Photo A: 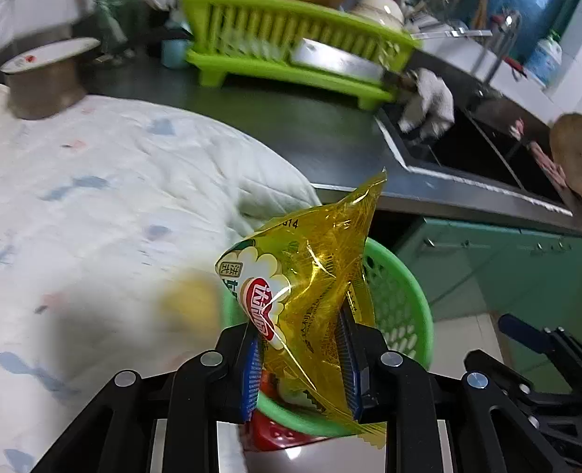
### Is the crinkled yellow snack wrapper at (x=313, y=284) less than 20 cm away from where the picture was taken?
Yes

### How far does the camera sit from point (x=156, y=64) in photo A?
47.0 cm from the camera.

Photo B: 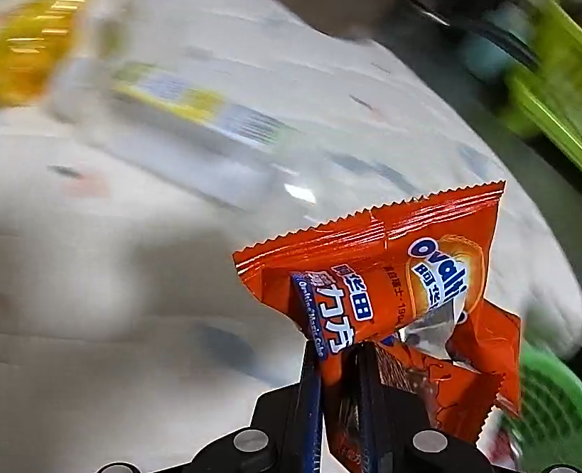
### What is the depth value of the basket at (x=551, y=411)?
It's roughly 44.8 cm from the lens.

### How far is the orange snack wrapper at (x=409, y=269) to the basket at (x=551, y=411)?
About 49.3 cm.

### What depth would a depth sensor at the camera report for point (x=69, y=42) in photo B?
27.0 cm or so.

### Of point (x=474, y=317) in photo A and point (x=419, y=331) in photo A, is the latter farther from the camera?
No

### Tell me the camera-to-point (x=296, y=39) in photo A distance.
It's about 38.3 cm away.

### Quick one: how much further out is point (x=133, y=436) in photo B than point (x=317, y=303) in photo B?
8.8 cm behind.

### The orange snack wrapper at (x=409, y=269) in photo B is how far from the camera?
Roughly 11.1 cm from the viewpoint.

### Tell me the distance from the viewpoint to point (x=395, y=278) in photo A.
39.3 cm.

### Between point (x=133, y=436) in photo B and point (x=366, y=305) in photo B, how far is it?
Roughly 15.5 cm.

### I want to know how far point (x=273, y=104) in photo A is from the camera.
Estimated at 44.7 cm.

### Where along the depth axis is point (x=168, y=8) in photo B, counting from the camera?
25.4 cm, roughly.

